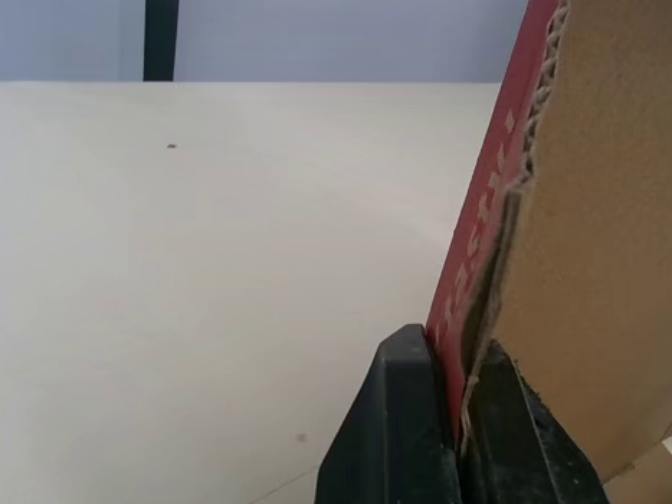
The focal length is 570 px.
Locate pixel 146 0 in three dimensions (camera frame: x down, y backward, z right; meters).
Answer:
(-0.278, -0.662, -0.210)

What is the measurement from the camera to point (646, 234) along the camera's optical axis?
15.2cm

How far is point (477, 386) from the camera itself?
2.68 inches

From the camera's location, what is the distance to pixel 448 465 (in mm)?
59

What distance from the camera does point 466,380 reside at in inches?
2.67

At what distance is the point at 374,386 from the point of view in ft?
0.226

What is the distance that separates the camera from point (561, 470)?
0.060 meters

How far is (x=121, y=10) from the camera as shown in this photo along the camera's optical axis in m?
0.655

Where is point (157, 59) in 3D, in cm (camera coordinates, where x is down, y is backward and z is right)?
(-22.8, -70.7, -21.1)

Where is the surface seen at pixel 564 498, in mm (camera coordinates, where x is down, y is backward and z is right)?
(26, -57, 24)

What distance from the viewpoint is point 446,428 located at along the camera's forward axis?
64 mm

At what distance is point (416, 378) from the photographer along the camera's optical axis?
0.228 ft
